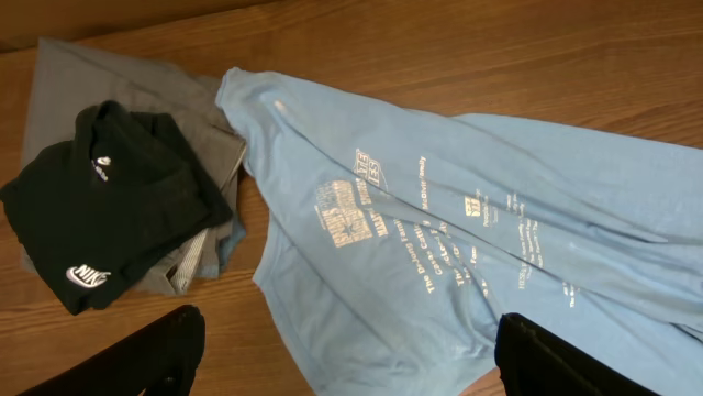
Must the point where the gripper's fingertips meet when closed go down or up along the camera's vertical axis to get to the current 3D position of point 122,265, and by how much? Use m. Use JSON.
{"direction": "down", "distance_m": 0.030}

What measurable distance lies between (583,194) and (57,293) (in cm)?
60.3

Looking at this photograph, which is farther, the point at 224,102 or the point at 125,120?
the point at 224,102

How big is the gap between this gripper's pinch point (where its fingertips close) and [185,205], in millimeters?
293

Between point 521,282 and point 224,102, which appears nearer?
point 224,102

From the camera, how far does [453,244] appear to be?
456mm

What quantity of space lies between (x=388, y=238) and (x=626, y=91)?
0.375 meters

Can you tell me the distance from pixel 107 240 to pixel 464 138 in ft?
1.387

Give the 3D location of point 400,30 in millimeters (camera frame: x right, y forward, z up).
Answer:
(67, 501, 238)

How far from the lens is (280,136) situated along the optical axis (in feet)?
1.581

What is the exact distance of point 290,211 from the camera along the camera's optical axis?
469mm

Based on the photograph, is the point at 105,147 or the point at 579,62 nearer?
the point at 105,147

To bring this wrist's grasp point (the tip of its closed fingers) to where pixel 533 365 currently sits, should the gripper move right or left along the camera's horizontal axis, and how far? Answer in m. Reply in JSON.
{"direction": "right", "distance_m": 0.040}

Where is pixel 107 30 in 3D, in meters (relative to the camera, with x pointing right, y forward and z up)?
(-0.362, 0.520, 0.248)

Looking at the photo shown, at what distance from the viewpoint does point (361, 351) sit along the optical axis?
17.41 inches

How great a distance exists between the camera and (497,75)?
485 mm

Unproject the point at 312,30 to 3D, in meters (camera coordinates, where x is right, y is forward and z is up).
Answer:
(-0.057, 0.508, 0.241)

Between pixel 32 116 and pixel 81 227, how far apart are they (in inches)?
6.91

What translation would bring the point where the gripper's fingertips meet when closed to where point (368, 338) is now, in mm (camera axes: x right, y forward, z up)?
(21, 349, -140)

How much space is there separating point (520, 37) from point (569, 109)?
0.120m

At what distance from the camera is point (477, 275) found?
44.8 centimetres

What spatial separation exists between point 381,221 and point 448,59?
0.242 meters

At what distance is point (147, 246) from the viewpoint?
1.096ft

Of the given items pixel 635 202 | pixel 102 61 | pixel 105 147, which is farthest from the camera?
pixel 635 202

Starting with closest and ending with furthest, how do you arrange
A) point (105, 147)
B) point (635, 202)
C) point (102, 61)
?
point (105, 147) → point (102, 61) → point (635, 202)

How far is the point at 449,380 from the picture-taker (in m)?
0.432

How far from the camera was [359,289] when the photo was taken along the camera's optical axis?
0.453 m
